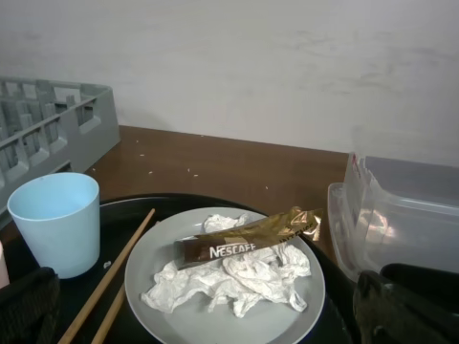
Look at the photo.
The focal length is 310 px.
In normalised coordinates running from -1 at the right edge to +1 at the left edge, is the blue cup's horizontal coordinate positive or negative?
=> Positive.
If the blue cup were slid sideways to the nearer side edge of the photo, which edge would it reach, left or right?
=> Left.
